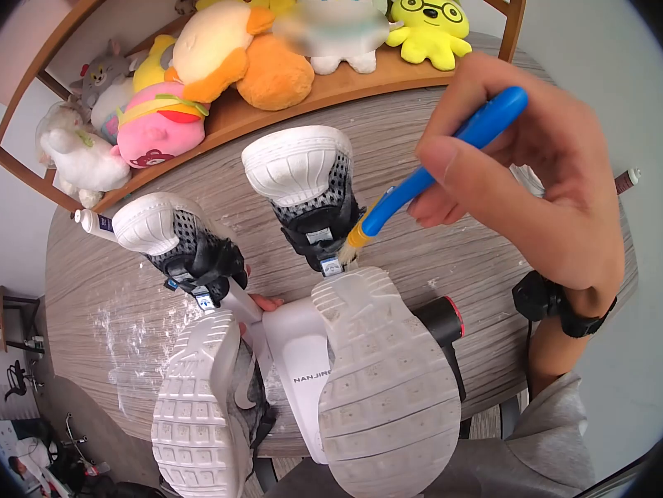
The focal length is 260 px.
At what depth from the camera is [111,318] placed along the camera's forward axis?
38.6cm

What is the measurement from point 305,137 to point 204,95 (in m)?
0.273

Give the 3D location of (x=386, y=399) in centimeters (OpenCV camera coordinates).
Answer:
(2.9, 7.8, 11.3)

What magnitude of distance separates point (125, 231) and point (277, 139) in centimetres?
12.4

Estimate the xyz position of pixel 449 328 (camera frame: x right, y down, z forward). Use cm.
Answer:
(13.6, 9.2, 26.0)

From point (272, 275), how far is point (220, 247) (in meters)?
0.150

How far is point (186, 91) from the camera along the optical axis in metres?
0.281

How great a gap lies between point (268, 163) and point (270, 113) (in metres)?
0.295

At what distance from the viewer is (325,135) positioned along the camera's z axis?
14.2cm

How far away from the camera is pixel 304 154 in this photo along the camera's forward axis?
0.134 meters

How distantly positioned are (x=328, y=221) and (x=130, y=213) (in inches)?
5.76

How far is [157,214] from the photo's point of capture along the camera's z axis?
0.478ft

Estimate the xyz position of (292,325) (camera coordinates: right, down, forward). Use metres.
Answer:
(-0.045, 0.087, 0.280)

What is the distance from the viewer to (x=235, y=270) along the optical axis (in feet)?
0.796

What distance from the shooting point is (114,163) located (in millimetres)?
307

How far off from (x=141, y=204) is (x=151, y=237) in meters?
0.025

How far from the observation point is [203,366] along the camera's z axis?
16.3 centimetres

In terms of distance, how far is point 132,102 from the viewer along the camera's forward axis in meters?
0.266
